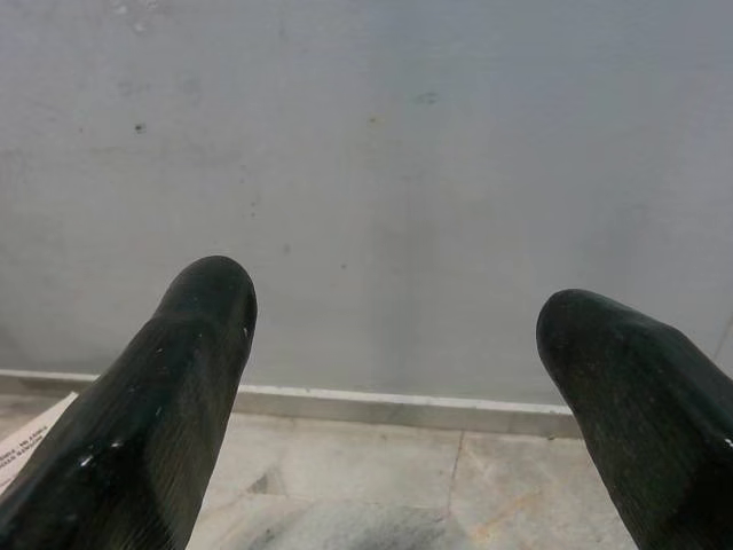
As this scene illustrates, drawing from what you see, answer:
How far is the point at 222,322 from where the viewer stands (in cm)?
7.8

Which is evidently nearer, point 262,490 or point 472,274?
point 472,274

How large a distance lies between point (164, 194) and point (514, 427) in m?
0.76

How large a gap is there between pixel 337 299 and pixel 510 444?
45.5 cm

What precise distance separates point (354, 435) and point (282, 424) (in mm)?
155

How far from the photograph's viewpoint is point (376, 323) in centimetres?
80.2

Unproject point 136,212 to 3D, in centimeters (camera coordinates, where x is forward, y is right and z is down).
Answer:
(73.7, -38.1, -9.9)

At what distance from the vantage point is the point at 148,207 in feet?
2.40

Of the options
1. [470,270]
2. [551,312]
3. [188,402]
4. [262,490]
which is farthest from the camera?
[262,490]

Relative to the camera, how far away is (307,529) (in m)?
0.80

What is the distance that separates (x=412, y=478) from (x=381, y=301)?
1.150 ft

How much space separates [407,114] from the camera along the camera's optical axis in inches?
22.42

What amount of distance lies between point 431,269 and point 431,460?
39.5cm

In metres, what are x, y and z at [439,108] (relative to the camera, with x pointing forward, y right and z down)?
(0.561, 0.079, -0.202)

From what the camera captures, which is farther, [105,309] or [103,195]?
[105,309]

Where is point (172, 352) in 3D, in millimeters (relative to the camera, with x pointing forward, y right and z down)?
(66, -29, 11)

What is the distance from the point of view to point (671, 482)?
0.06 m

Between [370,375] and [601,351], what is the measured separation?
2.700ft

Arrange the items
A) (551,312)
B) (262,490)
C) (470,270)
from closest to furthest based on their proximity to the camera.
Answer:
(551,312), (470,270), (262,490)

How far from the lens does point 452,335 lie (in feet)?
2.62

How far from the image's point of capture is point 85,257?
792 mm

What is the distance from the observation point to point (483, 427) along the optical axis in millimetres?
918

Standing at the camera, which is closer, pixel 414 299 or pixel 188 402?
pixel 188 402
